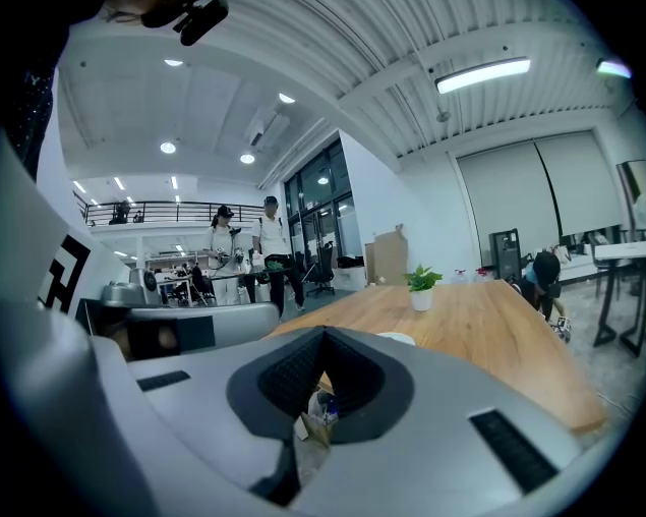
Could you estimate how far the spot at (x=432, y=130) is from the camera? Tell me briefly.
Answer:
It's about 1.76 m away.
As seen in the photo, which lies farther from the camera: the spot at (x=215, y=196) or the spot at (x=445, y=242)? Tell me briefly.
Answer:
It's the spot at (x=215, y=196).
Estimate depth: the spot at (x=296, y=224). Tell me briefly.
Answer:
I'd say 6.00 m.
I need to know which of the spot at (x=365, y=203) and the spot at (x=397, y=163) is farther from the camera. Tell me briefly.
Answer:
It would be the spot at (x=365, y=203).
